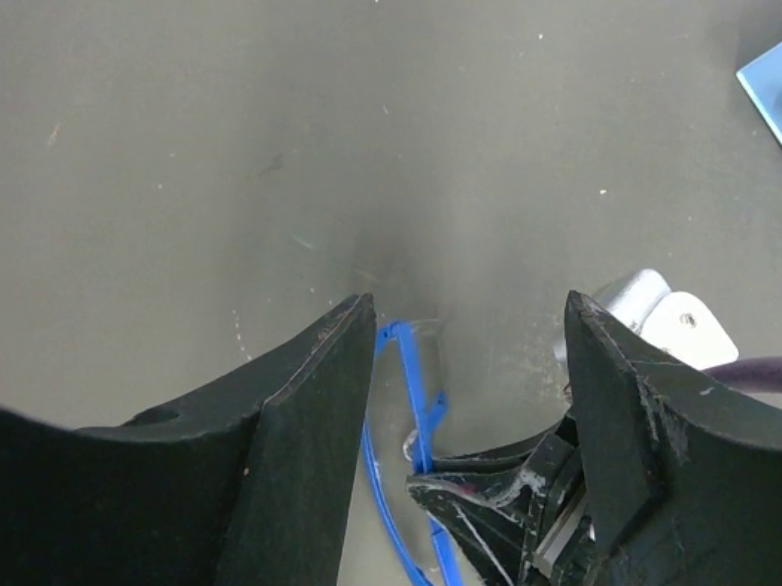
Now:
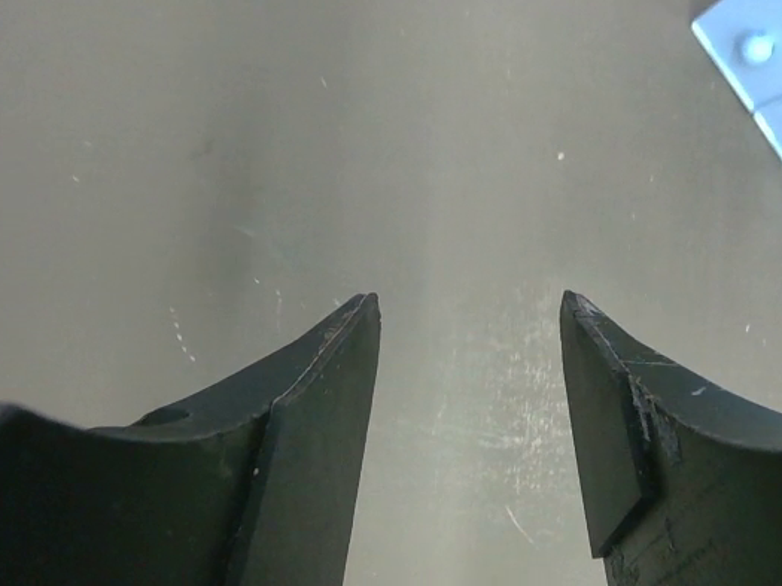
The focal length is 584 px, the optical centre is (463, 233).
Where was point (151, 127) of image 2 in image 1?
[228, 143]
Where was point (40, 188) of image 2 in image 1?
[128, 192]
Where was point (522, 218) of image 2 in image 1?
[562, 248]
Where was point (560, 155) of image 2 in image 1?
[602, 192]
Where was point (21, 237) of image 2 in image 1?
[107, 236]
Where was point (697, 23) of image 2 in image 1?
[742, 73]
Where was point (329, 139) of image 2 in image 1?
[388, 163]
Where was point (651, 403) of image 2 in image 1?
on the gripper
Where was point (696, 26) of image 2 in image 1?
[740, 75]
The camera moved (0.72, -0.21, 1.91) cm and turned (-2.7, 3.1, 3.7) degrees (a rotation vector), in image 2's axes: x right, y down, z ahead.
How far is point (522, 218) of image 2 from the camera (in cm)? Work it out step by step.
Match in image 1: (562, 248)
Lens distortion: small
With the camera's turn undone = (562, 248) rotated by (2.7, -3.1, -3.7) degrees = (530, 215)
Disparity in x = 530 - 522 = 8 px, too small to triangulate
Estimated depth ~ 34.3 cm
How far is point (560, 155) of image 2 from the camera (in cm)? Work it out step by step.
Match in image 1: (602, 192)
Lens distortion: small
With the camera's turn undone = (602, 192) rotated by (2.7, -3.1, -3.7) degrees = (566, 157)
Disparity in x = 566 - 560 = 6 px, too small to triangulate
Estimated depth ~ 35.3 cm
